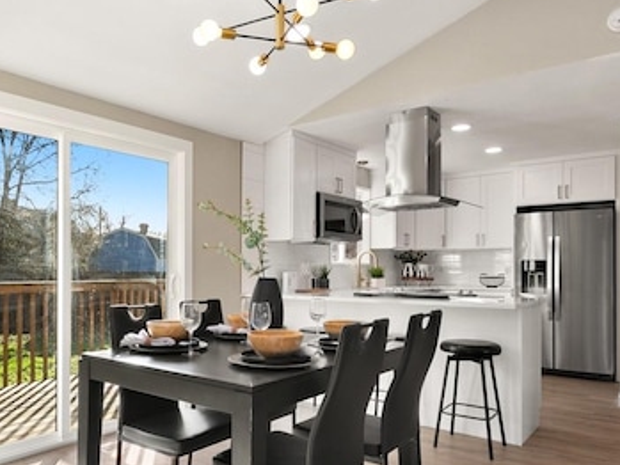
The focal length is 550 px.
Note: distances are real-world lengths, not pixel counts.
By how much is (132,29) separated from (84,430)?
7.16 feet

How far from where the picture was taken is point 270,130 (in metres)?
4.68

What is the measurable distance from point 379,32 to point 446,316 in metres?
1.98

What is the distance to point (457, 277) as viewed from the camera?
700 centimetres

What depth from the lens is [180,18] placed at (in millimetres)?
3128

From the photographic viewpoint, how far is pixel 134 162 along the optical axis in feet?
12.9

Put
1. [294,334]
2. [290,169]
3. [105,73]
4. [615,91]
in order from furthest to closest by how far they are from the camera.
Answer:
[290,169] → [615,91] → [105,73] → [294,334]

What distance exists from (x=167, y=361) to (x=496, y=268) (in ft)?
17.8

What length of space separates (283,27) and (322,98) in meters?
2.20

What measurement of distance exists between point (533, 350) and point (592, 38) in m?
2.03

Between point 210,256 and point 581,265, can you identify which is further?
point 581,265

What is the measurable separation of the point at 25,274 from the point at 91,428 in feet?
5.05

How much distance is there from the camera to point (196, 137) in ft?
14.1

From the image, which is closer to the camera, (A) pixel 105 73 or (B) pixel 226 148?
(A) pixel 105 73

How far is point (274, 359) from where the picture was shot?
1927mm

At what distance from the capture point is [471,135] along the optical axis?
5.05 meters

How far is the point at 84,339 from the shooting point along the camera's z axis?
3498 millimetres

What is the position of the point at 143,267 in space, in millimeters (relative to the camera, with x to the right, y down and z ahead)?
(-1235, 256, 3931)

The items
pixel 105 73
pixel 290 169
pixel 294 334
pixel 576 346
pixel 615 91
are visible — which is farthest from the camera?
pixel 576 346

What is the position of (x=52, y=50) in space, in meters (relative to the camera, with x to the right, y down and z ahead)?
(-1.43, -1.01, 2.99)

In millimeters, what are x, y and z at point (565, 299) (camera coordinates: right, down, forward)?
(2518, 679, 5757)

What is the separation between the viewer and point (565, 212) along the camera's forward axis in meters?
5.88
